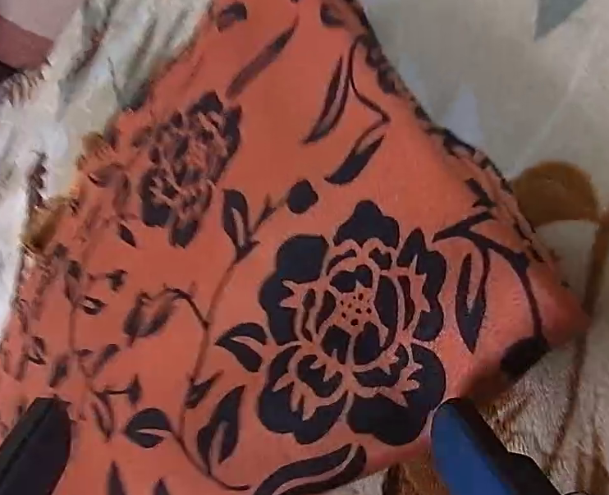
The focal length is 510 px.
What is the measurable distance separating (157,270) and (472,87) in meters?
0.149

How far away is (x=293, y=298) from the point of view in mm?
160

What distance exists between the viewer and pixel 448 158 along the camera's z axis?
0.136 meters

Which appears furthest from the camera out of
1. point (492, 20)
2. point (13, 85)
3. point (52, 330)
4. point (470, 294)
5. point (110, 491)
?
point (13, 85)

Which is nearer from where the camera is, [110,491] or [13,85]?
[110,491]

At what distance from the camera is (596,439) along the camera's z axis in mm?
110

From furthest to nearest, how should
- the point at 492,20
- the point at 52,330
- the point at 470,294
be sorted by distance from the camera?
the point at 52,330 → the point at 492,20 → the point at 470,294

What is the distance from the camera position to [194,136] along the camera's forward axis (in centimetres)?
22.5

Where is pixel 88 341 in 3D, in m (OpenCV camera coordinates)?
(-0.114, 0.050, 0.249)

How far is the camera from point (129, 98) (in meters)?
0.371

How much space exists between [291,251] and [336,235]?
0.018 metres

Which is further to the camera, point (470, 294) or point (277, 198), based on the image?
point (277, 198)

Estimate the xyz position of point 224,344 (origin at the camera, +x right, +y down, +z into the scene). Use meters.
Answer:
(-0.028, 0.034, 0.176)

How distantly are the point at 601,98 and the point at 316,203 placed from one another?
9.6cm

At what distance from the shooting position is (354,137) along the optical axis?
157 mm

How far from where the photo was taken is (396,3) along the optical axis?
0.198m

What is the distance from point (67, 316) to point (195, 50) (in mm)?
167

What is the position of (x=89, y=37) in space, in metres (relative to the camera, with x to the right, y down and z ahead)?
(-0.230, -0.234, 0.490)

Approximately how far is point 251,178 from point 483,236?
0.311 ft

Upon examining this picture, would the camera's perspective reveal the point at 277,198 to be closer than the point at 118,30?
Yes

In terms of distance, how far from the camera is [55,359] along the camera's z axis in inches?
10.66

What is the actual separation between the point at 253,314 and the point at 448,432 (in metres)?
0.085

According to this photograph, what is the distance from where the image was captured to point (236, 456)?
15.9 cm
